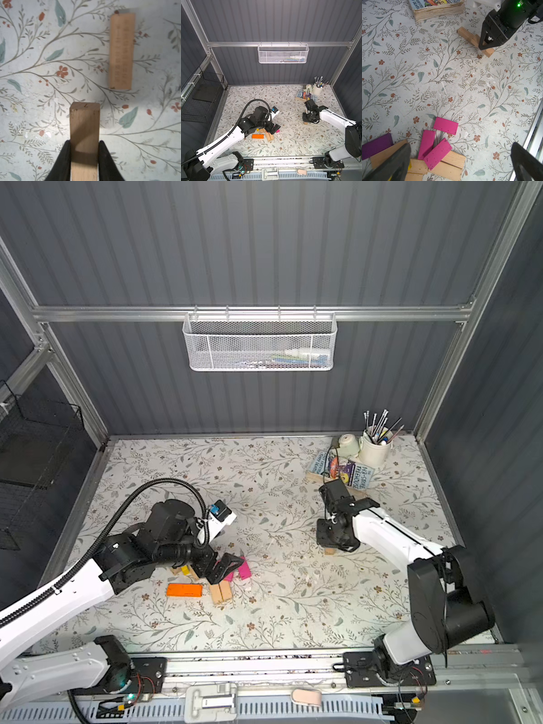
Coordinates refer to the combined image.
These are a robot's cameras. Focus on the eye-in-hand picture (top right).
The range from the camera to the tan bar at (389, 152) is 9.4 in.
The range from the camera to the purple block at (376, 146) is 9.6 in.
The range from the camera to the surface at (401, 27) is 14.7 in.
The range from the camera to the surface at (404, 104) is 11.3 in.
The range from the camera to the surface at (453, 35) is 14.8 in.
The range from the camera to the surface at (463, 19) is 16.0 in.
